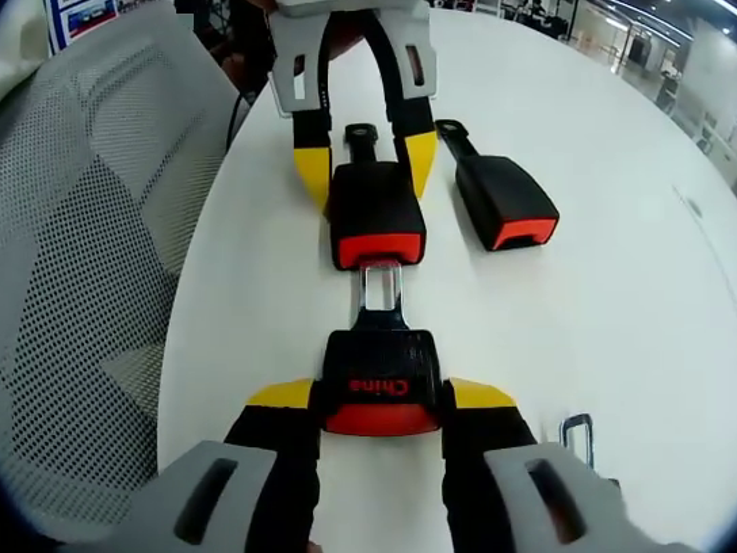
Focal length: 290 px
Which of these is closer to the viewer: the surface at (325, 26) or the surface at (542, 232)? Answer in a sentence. The surface at (325, 26) is in front.
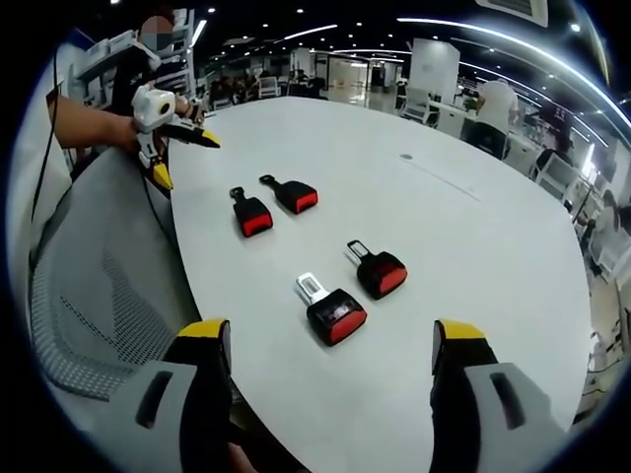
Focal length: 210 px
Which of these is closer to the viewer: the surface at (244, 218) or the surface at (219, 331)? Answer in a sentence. The surface at (219, 331) is in front.
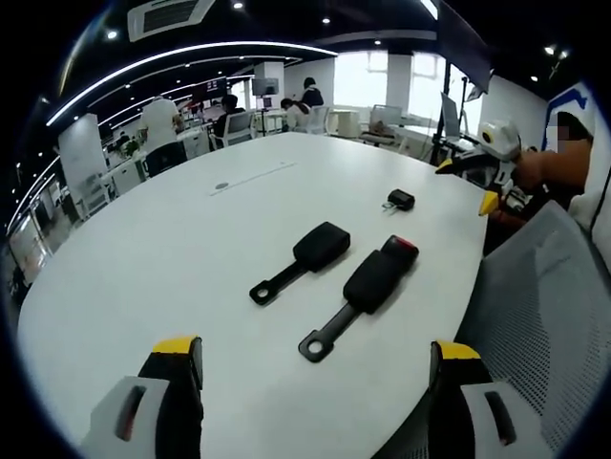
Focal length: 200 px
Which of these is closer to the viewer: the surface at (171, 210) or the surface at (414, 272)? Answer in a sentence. The surface at (414, 272) is in front.
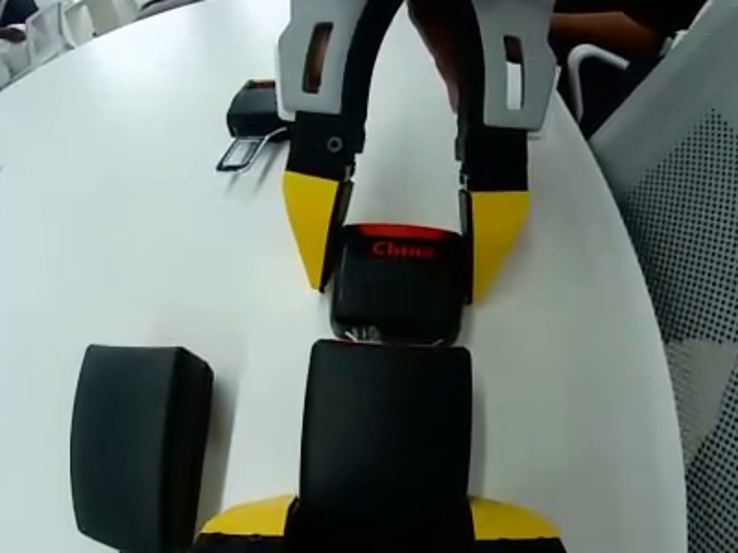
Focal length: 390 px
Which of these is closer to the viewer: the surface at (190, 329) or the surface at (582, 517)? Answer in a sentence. The surface at (582, 517) is in front.
